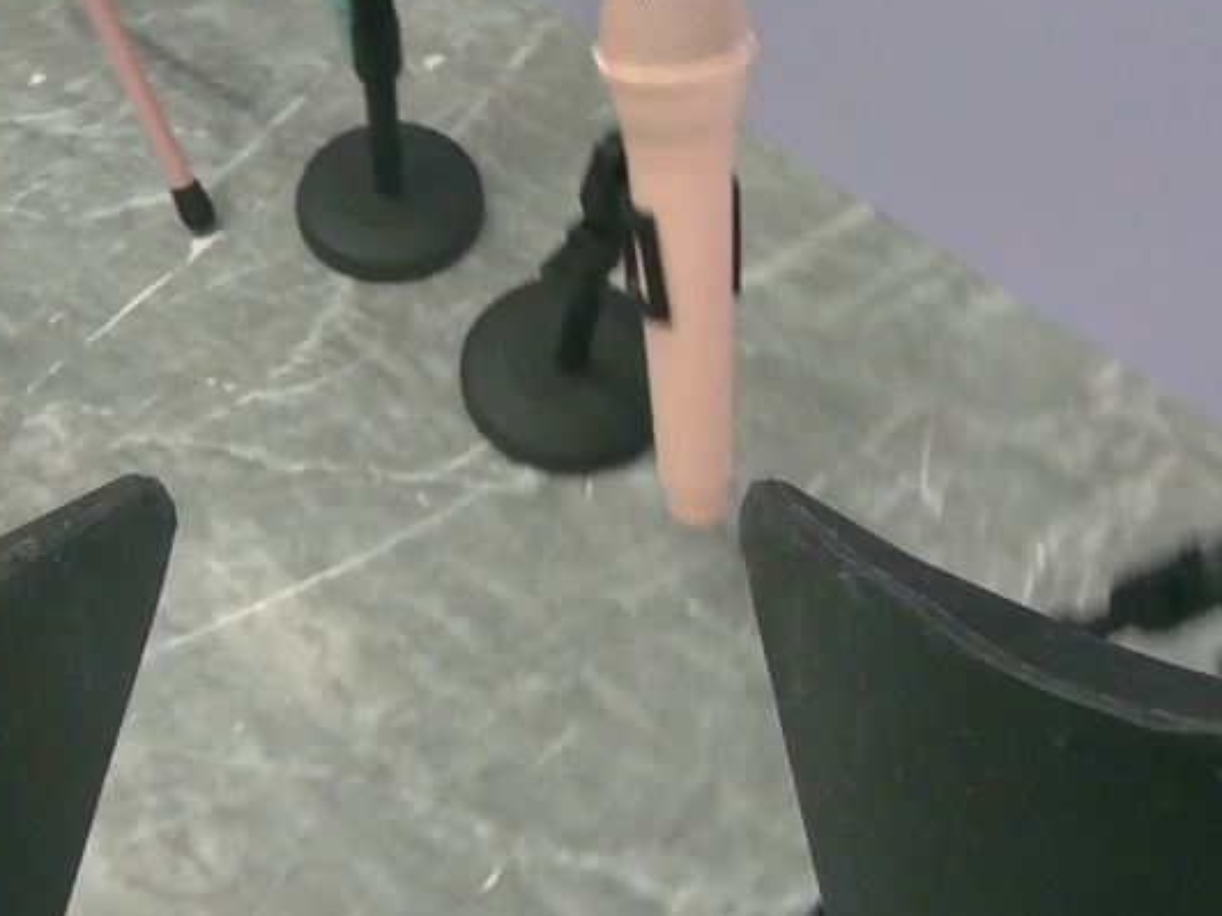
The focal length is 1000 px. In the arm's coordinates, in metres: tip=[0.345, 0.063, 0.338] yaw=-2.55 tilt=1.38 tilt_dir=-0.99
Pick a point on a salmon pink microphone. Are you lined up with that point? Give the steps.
Salmon pink microphone: pixel (675, 37)
Spot straight below the gripper: (461, 785)
Error right in the image: about 0.063 m
Error up in the image: about 0.176 m
Image right, in the arm's axes = (cos(yaw), sin(yaw)) = (cos(-2.55), sin(-2.55)) = (-0.830, -0.558)
Image up, in the arm's axes = (-sin(yaw), cos(yaw)) = (0.558, -0.830)
Move = error right * image right + error up * image up = 0.063 * (-0.830, -0.558) + 0.176 * (0.558, -0.830) = (0.046, -0.181) m
Goal = tip + move = (0.345, 0.063) + (0.046, -0.181) = (0.391, -0.118) m
Length of the move = sqrt(0.046^2 + (-0.181)^2) = 0.187 m
Lined up (within 0.02 m)? 0.187 >= 0.02, so no
